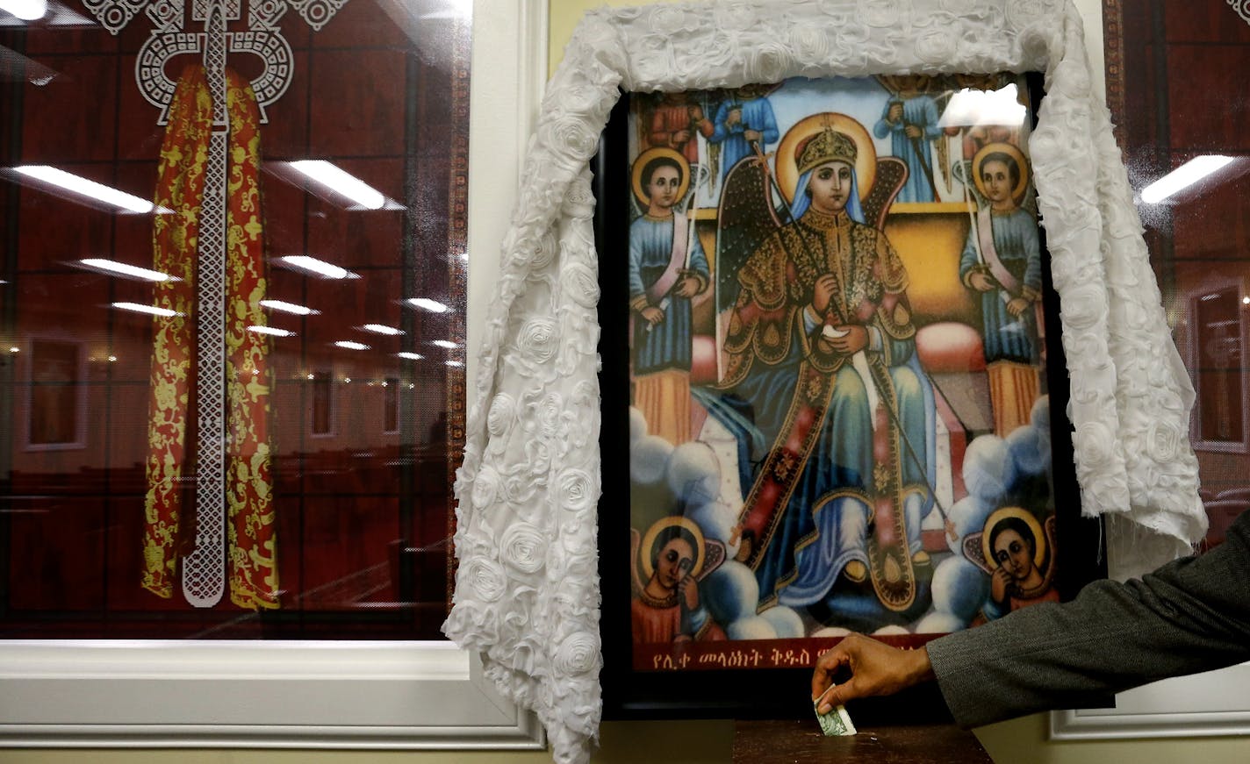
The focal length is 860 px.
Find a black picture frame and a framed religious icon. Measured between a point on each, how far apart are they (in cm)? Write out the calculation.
Black picture frame: at (616, 513), depth ≈ 119.5 cm
Framed religious icon: at (822, 383), depth ≈ 121.3 cm
Difference in the image plane ≈ 33.9 cm
Depth difference = 121.3 - 119.5 = 1.8 cm
Distance = sqrt(difference in the image plane^2 + depth difference^2) = sqrt(33.9^2 + 1.8^2) = 33.9 cm
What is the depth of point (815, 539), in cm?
120.3
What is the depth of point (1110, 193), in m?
1.141
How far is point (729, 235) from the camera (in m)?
1.232
